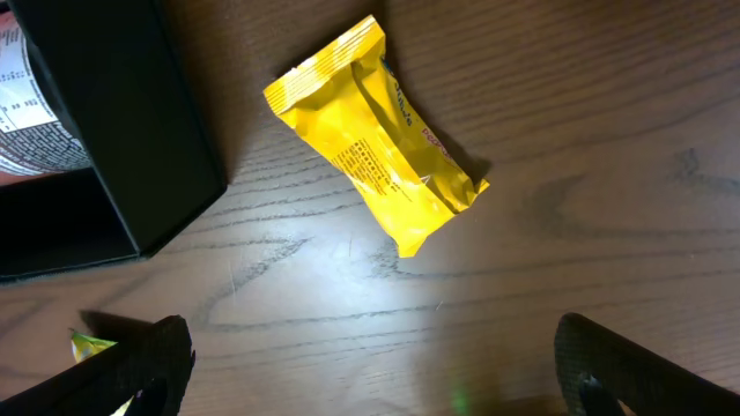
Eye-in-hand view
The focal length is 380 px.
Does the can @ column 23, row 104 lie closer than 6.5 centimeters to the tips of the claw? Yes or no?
no
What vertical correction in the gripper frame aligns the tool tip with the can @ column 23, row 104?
4.8 centimeters up
